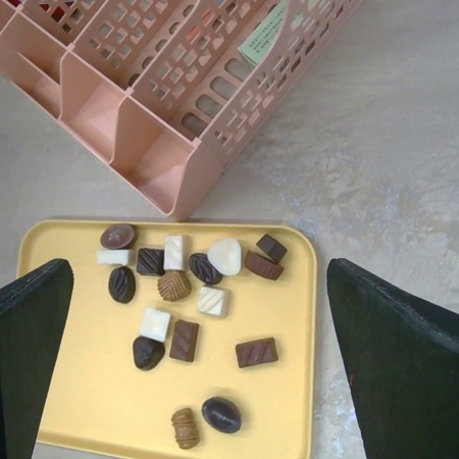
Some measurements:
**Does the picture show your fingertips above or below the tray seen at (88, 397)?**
Above.

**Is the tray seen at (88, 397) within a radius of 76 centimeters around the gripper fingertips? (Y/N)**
Y.

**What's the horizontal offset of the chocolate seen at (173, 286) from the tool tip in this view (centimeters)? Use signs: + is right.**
-2.6

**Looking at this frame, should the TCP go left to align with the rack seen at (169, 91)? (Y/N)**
Y.

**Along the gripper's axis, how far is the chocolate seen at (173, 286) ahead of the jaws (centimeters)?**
12.9

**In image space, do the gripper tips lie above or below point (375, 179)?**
Below.

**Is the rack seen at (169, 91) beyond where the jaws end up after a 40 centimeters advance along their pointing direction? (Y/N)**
N.

